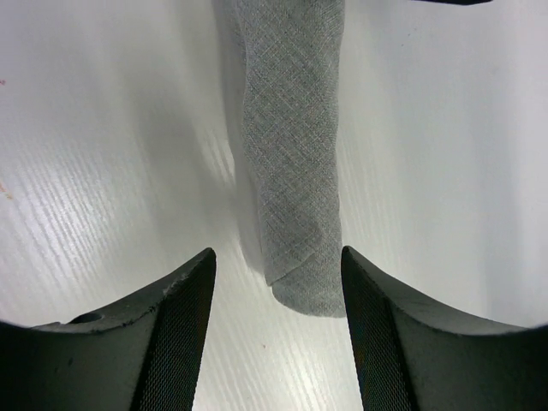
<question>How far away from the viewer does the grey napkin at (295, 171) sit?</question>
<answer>161 mm</answer>
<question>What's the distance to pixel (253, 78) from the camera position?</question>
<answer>154 mm</answer>
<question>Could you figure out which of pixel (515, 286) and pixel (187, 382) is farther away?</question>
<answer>Pixel (515, 286)</answer>
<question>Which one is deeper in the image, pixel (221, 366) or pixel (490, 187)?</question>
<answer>Pixel (490, 187)</answer>
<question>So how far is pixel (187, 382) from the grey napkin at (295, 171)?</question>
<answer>99 mm</answer>
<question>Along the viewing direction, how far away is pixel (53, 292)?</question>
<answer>165 mm</answer>
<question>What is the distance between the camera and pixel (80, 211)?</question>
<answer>161 mm</answer>
